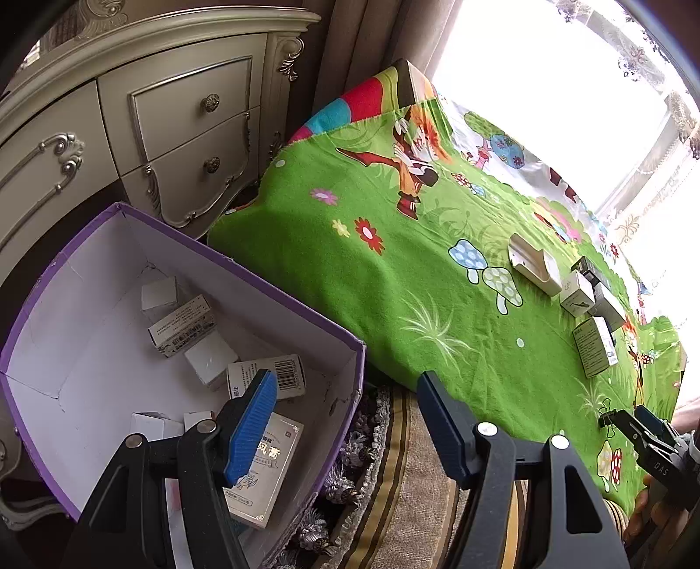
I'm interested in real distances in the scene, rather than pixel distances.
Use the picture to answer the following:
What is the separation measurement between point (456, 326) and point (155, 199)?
0.410 metres

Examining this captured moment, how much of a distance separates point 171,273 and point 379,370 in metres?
0.256

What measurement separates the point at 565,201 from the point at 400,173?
0.486 meters

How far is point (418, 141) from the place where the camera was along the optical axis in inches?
13.91

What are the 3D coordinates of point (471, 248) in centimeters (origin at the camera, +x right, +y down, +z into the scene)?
(14.0, -6.0, 27.3)

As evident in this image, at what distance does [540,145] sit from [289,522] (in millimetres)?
799

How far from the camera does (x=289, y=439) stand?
0.190m

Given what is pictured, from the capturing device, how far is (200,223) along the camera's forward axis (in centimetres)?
40.9

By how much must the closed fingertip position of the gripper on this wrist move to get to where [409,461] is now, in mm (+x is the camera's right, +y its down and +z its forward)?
(38, 58, 4)

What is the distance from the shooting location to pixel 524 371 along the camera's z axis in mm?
205

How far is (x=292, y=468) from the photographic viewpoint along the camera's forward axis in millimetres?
191

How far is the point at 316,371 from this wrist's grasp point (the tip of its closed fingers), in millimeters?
126

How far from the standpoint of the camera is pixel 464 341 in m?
0.206

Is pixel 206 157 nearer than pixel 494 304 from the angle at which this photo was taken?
No

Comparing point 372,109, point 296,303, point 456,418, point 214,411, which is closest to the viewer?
point 456,418

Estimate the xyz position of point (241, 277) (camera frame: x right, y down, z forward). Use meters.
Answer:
(-0.079, -0.019, 0.195)

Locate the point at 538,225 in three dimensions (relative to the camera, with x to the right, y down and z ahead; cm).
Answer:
(34.0, -13.6, 37.2)

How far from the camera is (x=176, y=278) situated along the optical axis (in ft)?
0.821

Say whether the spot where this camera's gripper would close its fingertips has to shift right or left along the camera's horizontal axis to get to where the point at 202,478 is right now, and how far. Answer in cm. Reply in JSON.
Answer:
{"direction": "left", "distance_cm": 3.5}

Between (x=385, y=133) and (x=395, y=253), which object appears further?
(x=385, y=133)

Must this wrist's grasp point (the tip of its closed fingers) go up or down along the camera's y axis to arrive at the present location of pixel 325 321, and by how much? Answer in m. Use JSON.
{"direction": "up", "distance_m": 0.022}

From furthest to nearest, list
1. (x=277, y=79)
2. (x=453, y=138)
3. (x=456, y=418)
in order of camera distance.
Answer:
(x=453, y=138) > (x=277, y=79) > (x=456, y=418)

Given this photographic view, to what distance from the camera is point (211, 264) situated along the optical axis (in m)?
0.200

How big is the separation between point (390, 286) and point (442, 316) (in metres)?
0.053

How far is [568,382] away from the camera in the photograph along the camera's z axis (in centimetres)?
21.4

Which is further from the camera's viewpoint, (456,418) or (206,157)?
(206,157)

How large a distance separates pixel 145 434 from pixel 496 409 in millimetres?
278
